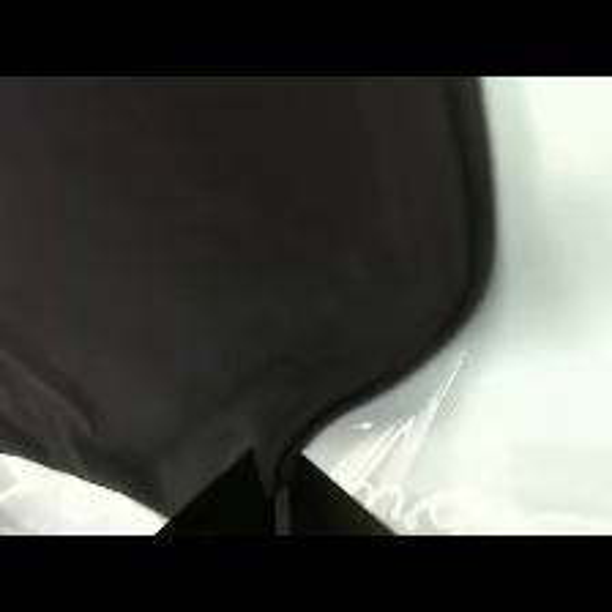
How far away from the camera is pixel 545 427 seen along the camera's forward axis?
0.165m

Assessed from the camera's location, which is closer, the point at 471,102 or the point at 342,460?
the point at 471,102

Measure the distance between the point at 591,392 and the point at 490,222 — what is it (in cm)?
4.9

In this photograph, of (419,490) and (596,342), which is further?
(419,490)

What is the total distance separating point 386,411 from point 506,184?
82 mm

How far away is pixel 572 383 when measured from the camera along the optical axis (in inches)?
6.04

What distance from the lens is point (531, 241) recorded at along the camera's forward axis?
140mm

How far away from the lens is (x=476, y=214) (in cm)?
14.3

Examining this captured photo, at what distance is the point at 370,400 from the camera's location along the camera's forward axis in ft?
0.639

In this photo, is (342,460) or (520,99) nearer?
(520,99)

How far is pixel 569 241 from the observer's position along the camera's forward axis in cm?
13.5

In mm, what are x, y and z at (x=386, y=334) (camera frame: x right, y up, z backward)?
(34, 2, -177)

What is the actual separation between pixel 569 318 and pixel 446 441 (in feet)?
0.189

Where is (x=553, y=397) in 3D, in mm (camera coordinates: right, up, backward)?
(73, -15, -159)

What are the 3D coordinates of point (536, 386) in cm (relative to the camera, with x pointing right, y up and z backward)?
(6.9, -1.2, -16.0)

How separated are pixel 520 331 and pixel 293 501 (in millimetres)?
70

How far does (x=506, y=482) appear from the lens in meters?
0.182

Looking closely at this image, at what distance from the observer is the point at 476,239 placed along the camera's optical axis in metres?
0.146

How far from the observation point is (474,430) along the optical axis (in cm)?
17.9
